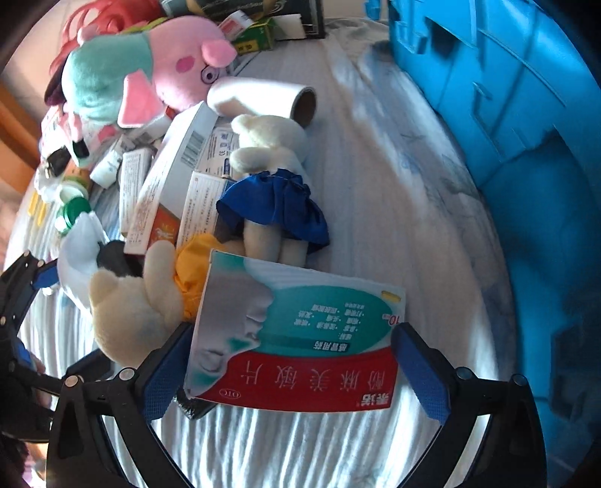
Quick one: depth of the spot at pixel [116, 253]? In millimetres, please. About 137 millimetres.
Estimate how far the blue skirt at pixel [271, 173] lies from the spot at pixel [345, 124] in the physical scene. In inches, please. About 3.7 inches.
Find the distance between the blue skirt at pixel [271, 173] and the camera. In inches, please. About 4.9 inches.
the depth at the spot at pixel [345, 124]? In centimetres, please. About 16.7 centimetres.
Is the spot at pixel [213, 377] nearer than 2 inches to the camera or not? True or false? False.
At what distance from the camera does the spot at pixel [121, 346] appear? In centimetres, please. About 8.6 centimetres.
